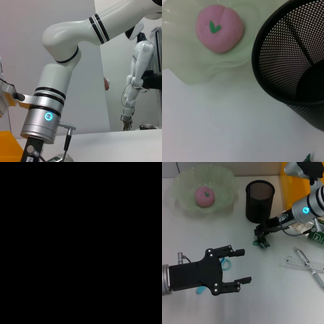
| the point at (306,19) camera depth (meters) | 0.17 |
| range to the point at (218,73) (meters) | 0.31 |
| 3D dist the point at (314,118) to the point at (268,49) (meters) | 0.06 |
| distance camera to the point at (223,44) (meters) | 0.29 |
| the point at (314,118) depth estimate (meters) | 0.15 |
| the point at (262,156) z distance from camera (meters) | 0.23 |
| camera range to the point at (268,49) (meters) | 0.17 |
